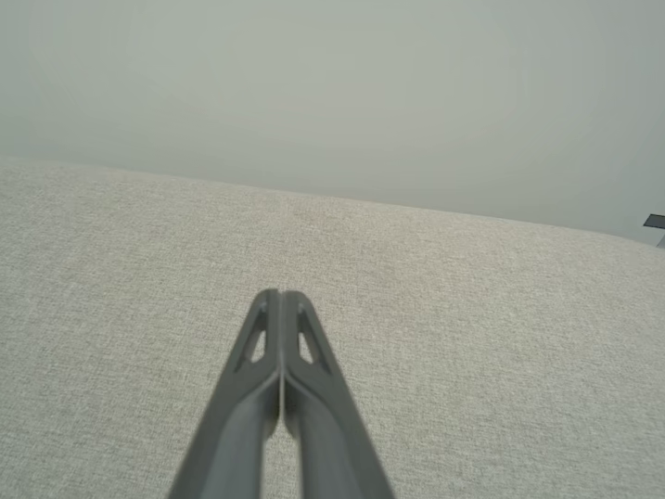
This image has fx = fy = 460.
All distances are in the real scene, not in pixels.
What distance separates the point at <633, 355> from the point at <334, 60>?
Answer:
17.7 inches
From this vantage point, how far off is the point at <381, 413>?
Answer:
10.1 inches
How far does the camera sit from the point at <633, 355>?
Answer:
13.3 inches
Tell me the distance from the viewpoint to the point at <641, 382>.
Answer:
12.5 inches
